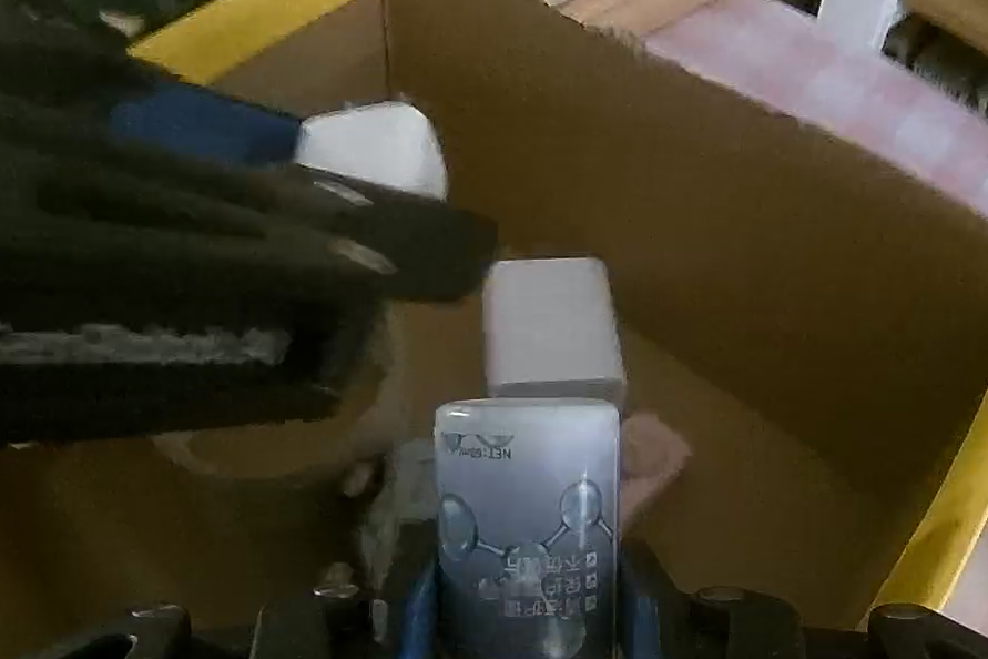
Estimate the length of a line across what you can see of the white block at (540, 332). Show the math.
True size ≈ 4.3 cm
Opposite edges: (484, 333), (618, 331)
Size in pixels = sqrt((618 - 484)^2 + (333 - 331)^2) = 134 px
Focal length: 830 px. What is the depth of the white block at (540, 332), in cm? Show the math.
Depth = focal length * true size / size in pixels = 830 * 4.3 / 134 = 26.6 cm
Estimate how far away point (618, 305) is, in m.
0.29
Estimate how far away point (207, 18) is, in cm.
21.8
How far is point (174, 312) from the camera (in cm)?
6.8
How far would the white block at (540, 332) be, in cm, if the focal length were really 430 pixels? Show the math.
Depth = focal length * true size / size in pixels = 430 * 4.3 / 134 = 13.8 cm
